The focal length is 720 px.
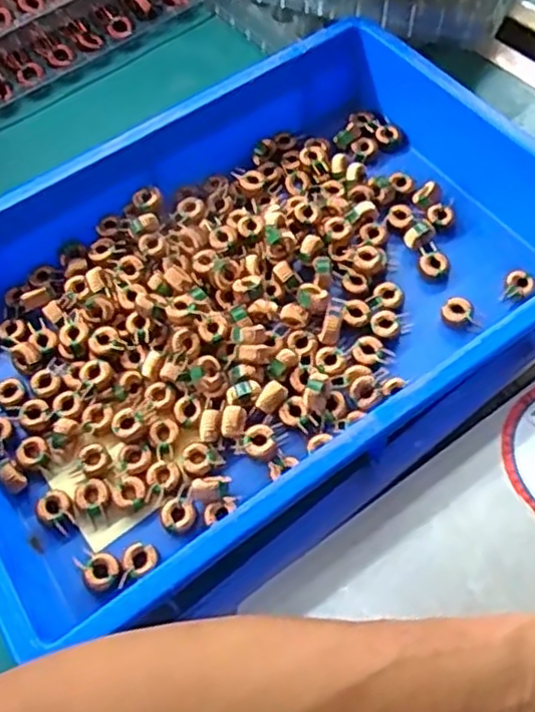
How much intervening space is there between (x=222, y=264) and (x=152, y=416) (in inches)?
4.65

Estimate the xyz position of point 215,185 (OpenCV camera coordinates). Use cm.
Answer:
(-4.2, -13.6, 55.4)

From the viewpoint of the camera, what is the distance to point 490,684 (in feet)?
1.089

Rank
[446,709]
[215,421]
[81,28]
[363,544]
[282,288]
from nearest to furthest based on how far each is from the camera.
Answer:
[446,709] < [363,544] < [215,421] < [282,288] < [81,28]

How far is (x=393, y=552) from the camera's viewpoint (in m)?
0.406

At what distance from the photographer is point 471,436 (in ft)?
1.421

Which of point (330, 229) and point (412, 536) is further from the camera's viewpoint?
point (330, 229)

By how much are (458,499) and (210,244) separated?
0.243m

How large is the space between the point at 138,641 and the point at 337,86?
1.445 ft

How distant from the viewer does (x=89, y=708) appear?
308mm

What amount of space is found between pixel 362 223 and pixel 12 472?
0.978 feet

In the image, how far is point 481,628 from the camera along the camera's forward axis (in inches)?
13.60

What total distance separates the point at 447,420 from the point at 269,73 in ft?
0.957

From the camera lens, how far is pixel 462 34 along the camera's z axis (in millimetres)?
597

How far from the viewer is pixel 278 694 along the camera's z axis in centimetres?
32.1

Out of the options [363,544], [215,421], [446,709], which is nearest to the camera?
[446,709]

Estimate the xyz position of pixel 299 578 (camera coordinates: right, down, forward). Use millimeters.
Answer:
(17, 117, 401)

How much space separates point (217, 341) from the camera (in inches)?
19.23

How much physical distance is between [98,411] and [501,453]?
0.828 ft

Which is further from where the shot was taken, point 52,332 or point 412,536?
point 52,332

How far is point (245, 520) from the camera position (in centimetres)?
37.8

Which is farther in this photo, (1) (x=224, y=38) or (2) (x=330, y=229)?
(1) (x=224, y=38)

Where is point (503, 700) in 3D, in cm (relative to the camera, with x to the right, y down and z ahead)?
(10.1, 14.7, 33.0)
